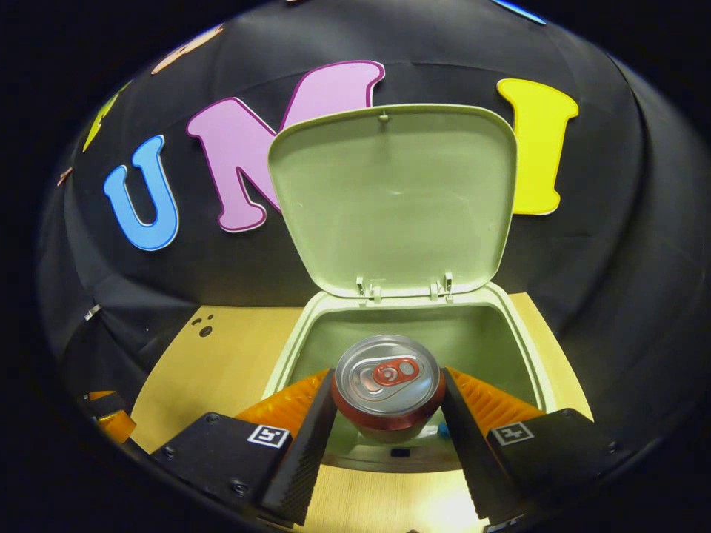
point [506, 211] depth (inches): 6.3
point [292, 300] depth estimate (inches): 24.7
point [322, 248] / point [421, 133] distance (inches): 5.6
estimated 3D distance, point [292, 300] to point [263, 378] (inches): 9.8
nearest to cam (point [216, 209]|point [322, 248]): point [322, 248]
